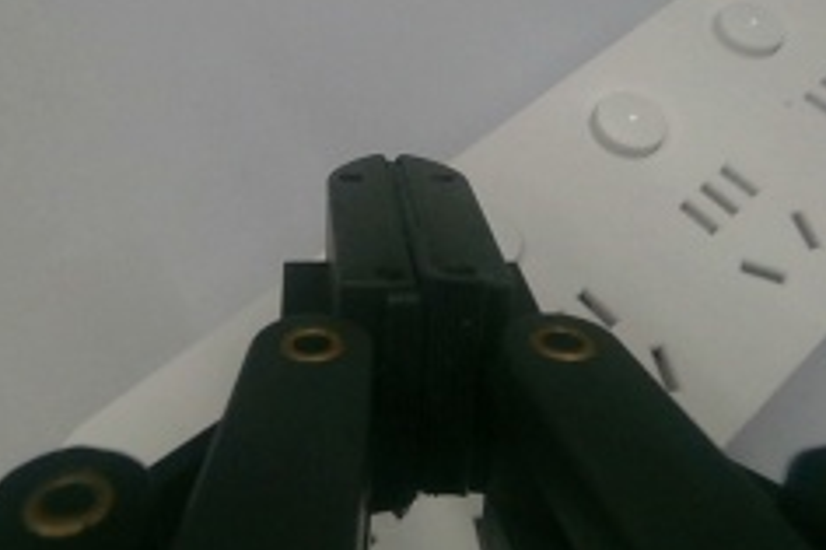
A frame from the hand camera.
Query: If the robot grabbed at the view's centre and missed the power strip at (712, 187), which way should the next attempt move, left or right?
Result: right
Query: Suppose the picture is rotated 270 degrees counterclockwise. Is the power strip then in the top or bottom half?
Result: bottom
